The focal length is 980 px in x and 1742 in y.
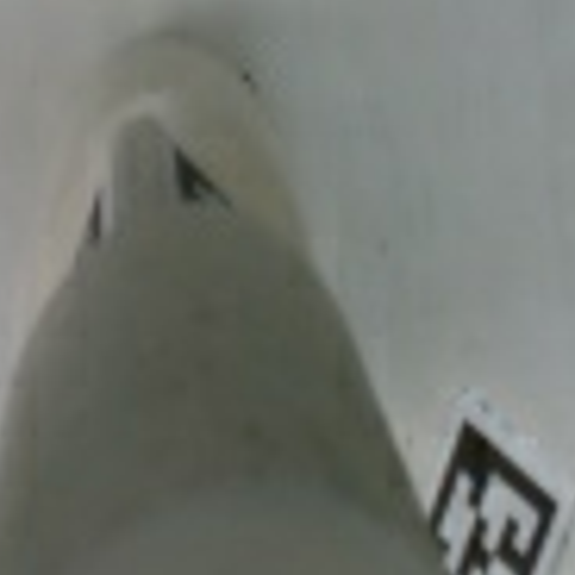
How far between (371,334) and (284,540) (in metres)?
0.10

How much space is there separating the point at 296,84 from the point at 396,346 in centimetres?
3.0

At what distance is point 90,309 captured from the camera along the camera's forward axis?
8.9 centimetres

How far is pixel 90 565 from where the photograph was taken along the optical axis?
0.208 feet

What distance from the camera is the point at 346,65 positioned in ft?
0.51

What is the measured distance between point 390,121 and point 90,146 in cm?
4.7

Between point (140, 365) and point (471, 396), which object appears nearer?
point (140, 365)

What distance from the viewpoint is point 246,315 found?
0.08 m

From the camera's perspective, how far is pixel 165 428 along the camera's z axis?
6.9cm

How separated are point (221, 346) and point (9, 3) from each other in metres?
0.08

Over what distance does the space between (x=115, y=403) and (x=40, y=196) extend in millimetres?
83

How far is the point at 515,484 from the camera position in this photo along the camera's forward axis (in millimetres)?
171

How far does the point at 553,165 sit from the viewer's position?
0.533ft

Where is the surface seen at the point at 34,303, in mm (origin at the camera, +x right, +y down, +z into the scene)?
(-39, 1, 152)

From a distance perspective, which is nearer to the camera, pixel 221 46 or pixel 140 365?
pixel 140 365

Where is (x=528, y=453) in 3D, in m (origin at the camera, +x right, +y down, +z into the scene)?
(0.041, 0.016, 0.170)

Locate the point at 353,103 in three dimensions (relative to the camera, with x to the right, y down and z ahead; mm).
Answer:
(10, -16, 156)

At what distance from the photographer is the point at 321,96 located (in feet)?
0.51

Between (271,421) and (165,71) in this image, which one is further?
(165,71)

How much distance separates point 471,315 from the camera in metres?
0.17

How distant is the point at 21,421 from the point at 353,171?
80mm
